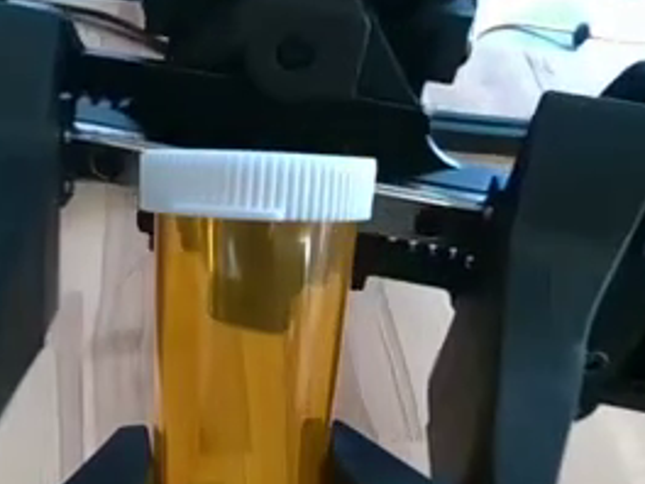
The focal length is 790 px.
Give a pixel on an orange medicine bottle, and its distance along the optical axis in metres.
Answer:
(247,443), 0.089 metres

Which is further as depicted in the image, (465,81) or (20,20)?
(465,81)

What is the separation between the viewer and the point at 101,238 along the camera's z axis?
0.453 metres

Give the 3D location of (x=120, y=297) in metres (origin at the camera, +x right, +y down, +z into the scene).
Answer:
(-0.113, 0.030, 0.433)

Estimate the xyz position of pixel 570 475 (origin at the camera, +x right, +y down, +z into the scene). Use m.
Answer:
(0.134, 0.130, 0.461)

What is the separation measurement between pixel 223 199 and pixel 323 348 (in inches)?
0.84

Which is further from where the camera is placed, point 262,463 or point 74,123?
point 74,123

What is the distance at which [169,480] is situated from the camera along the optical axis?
90 mm

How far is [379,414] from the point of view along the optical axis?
0.442 m

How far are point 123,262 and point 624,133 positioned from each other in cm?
35.1

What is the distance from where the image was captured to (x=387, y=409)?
1.465ft

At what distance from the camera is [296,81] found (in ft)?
0.478

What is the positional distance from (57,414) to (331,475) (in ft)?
1.047

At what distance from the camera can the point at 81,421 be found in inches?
14.87

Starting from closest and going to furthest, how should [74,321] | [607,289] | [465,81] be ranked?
[607,289]
[74,321]
[465,81]

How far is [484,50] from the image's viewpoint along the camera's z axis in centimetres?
69.1

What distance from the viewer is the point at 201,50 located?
14.4 centimetres
